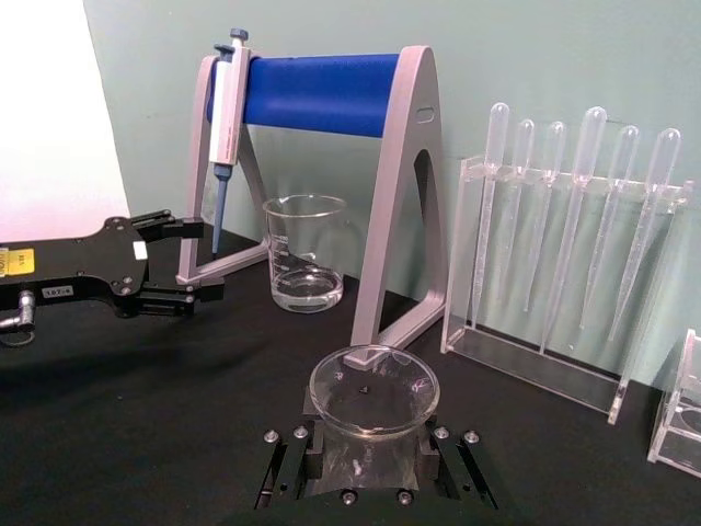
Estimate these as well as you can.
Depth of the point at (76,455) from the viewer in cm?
The depth is 30.6cm.
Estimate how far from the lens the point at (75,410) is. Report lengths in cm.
Roughly 34.5cm.
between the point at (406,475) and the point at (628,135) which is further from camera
It's the point at (628,135).
